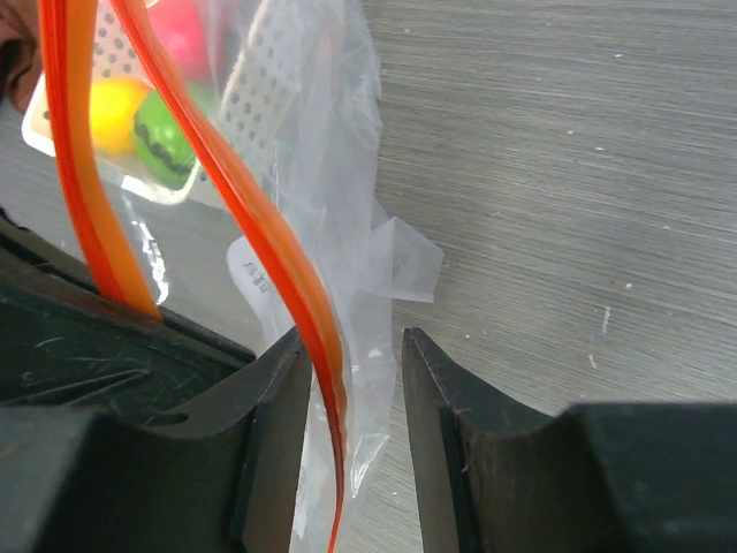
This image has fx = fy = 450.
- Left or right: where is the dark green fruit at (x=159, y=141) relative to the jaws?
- My answer: left.
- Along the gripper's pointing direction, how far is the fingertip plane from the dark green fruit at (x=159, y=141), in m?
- Approximately 0.209 m.
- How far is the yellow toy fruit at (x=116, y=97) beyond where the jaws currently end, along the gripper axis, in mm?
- 267 mm ahead.
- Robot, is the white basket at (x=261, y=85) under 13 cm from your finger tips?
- No
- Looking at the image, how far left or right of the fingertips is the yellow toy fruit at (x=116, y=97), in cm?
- It's 19.8 cm to the left.
